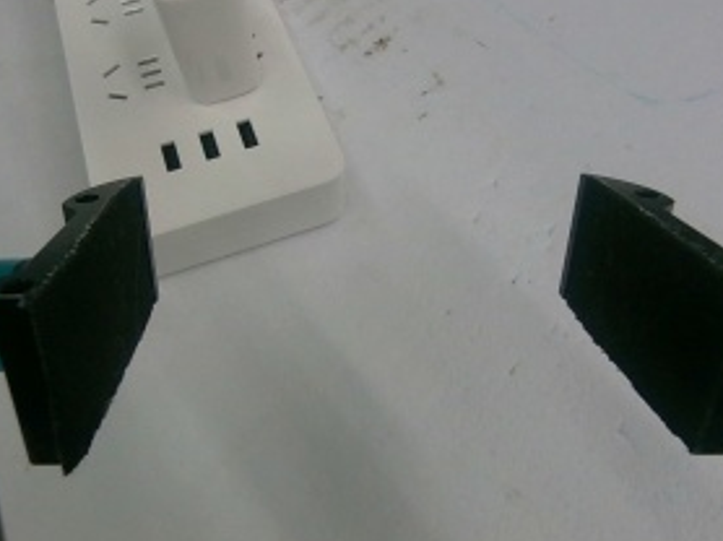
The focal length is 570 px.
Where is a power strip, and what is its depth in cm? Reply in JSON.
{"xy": [201, 118], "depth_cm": 20.6}
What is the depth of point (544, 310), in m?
0.201
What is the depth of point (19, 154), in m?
0.235
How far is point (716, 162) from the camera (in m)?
0.229
